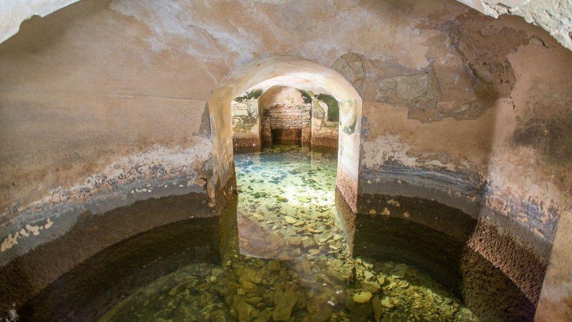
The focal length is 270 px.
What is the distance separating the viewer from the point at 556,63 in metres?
2.12

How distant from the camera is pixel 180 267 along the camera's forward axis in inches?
112

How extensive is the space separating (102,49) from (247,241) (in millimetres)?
2574

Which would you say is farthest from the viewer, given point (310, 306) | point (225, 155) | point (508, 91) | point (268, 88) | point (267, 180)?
point (268, 88)

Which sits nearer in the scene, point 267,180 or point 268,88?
point 267,180

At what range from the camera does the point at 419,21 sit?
2658 millimetres

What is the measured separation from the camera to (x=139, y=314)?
2.25 meters

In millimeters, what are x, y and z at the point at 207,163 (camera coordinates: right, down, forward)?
(-1032, 38, 3549)

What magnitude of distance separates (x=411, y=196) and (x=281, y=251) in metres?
1.86

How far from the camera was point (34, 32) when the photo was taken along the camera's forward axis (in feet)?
7.07

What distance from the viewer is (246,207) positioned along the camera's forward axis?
4.29m

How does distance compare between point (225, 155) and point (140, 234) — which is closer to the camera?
point (140, 234)

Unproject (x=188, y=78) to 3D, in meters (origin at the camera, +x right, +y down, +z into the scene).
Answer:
(-1.14, -0.96, 3.17)

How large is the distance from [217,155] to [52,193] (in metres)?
1.80

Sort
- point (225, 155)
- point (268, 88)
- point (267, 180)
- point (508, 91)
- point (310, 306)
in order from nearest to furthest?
point (310, 306)
point (508, 91)
point (225, 155)
point (267, 180)
point (268, 88)

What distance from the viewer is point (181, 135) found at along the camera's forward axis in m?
3.42

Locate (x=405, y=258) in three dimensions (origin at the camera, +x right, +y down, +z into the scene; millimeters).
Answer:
(1293, 1061, 2939)

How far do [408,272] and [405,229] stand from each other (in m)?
0.84

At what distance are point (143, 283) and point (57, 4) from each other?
2.32 m

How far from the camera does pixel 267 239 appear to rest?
340cm

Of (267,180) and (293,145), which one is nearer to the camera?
(267,180)

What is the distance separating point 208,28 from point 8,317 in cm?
293

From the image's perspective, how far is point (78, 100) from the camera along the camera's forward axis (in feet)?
9.38
